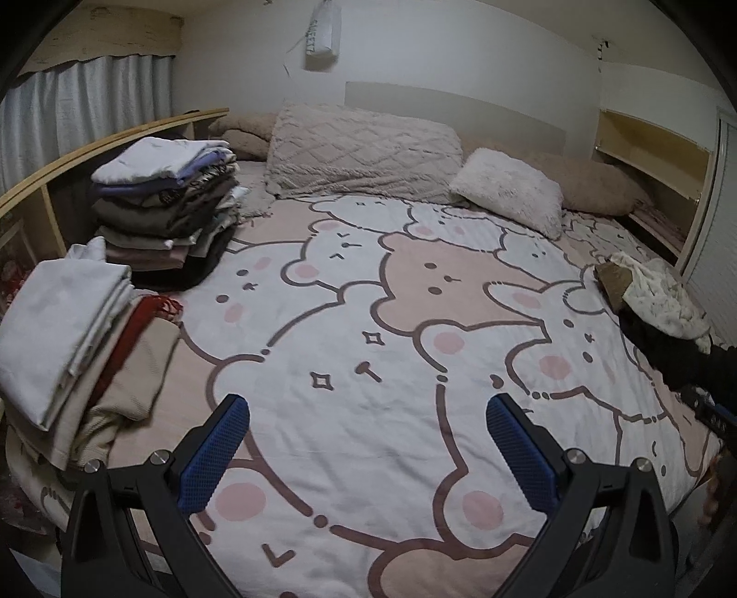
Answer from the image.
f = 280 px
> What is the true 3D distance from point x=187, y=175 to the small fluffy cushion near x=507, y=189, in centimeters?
It's about 83.0 cm.
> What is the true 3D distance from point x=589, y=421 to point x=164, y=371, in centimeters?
It's about 57.6 cm.
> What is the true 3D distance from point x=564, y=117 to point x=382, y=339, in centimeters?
It's about 157.3 cm.
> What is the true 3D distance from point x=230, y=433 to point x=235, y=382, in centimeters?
It's about 25.4 cm.
